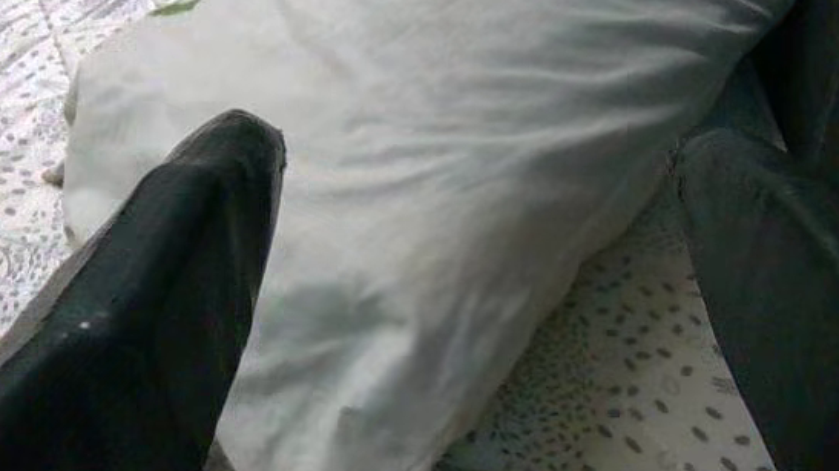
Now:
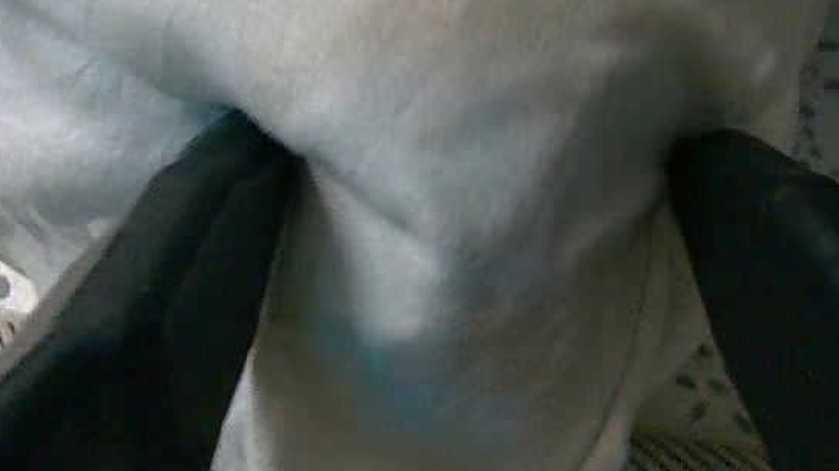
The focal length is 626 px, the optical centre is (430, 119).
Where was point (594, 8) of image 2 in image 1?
[476, 267]
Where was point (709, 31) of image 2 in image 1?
[507, 276]
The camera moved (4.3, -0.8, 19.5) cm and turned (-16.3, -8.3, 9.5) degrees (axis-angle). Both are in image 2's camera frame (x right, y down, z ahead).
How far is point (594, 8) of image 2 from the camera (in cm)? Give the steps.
Match in image 1: (476, 267)
Lens distortion: small
With the camera's turn undone = (476, 267) rotated by (16.3, 8.3, -9.5) degrees = (576, 71)
Parallax in y = 71 - 8 = 63 px
Pixels from centre = 71 - 119 = -48 px
Depth = (focal length · move down - pixels from centre · move ahead) / parallax = (626 · (-0.8) - (-48) · 19.5) / 63 = (-500.8 - (-936)) / 63 = 435.2 / 63 = 6.9 cm
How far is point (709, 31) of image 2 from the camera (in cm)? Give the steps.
Match in image 1: (507, 276)
Lens distortion: small
With the camera's turn undone = (507, 276) rotated by (16.3, 8.3, -9.5) degrees = (609, 75)
Parallax in x = 609 - 709 = -100 px
Pixels from centre = 609 - 430 = 179 px
Depth = (focal length · move right - pixels from centre · move ahead) / parallax = (626 · 4.3 - 179 · 19.5) / (-100) = (2691.8 - 3490.5) / (-100) = -798.7 / (-100) = 8.0 cm
